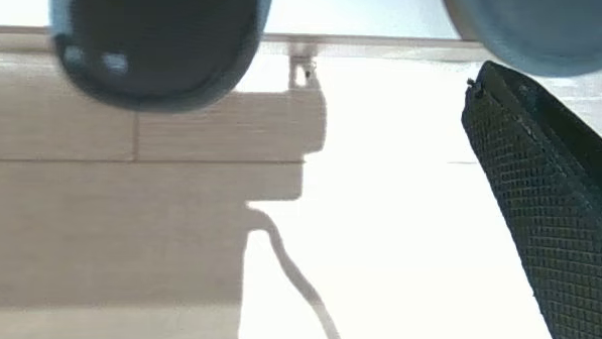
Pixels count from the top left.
Of pixel x=267, y=193 and pixel x=526, y=44, which sits deeper in the scene?
pixel x=267, y=193
What's the camera's distance to pixel x=70, y=272?
31.4 centimetres
How far is pixel x=366, y=253 from me, looking through this camera?
36.6 centimetres
Camera-to-pixel x=414, y=125 range?
37.3 centimetres
Depth reading at pixel x=515, y=318?
39.7 centimetres
I'd like the distance from the camera to pixel x=295, y=98.
34.9 centimetres
